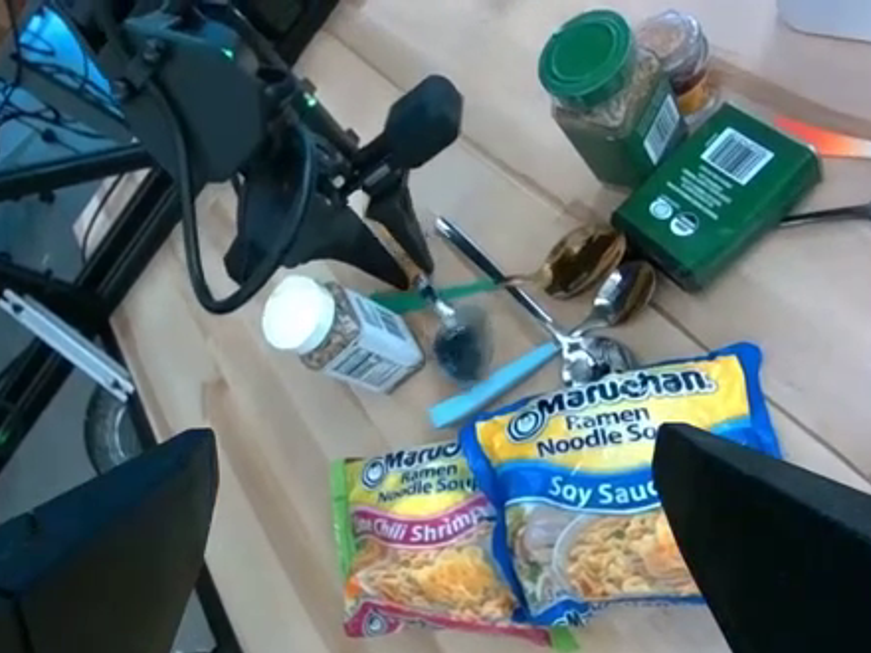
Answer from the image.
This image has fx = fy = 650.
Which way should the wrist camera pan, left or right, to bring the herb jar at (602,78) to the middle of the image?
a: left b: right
b
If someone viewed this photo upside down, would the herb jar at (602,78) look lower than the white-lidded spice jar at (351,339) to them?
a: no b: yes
b
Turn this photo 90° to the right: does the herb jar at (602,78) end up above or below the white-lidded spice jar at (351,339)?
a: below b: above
a
